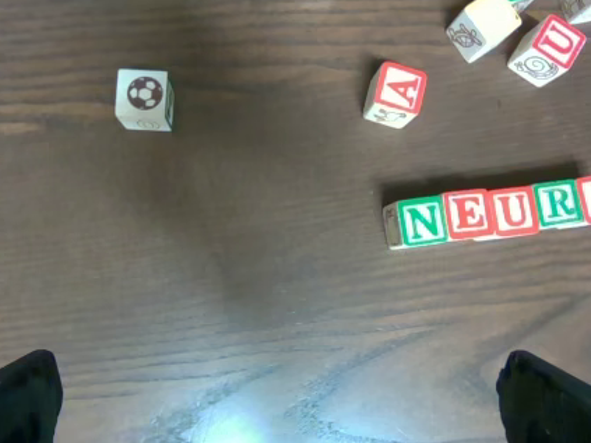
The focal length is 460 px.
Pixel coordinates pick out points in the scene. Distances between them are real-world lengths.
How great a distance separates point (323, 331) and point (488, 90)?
212mm

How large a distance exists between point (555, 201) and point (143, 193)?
0.271 meters

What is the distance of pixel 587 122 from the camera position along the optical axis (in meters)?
0.345

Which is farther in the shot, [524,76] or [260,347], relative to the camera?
[524,76]

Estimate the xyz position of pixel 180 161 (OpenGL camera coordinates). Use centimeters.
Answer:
(-7.8, 4.1, -30.3)

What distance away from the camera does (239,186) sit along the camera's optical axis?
1.005 feet

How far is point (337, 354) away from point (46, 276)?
0.196 meters

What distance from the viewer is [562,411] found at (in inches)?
2.93

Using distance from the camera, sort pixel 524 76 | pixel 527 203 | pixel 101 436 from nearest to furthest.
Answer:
pixel 101 436
pixel 527 203
pixel 524 76

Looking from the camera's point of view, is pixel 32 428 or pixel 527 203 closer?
pixel 32 428

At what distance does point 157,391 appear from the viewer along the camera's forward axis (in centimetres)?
28.5

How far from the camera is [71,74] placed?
0.984 feet

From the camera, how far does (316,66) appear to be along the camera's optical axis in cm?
32.3

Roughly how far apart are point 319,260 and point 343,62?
14.3 centimetres

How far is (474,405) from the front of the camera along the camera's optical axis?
12.23 inches

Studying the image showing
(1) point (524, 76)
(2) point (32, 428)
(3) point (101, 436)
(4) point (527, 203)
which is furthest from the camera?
(1) point (524, 76)

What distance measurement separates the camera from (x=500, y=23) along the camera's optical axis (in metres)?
0.303

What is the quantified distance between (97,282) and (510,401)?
10.27 inches

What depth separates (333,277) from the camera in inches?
12.12

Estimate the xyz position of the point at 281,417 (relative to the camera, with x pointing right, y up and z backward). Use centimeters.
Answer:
(-1.0, -12.6, -29.4)

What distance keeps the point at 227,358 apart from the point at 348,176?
0.481 ft

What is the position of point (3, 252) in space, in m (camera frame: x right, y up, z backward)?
(-0.188, -0.020, -0.282)

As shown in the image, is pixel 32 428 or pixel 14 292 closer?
pixel 32 428
